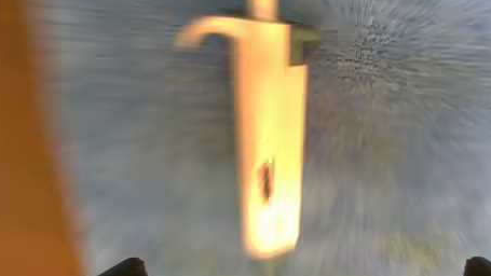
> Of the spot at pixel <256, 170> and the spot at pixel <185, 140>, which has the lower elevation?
the spot at pixel <185, 140>
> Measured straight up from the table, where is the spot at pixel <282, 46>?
0.021m
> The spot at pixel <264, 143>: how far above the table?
0.024m
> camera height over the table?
0.171m
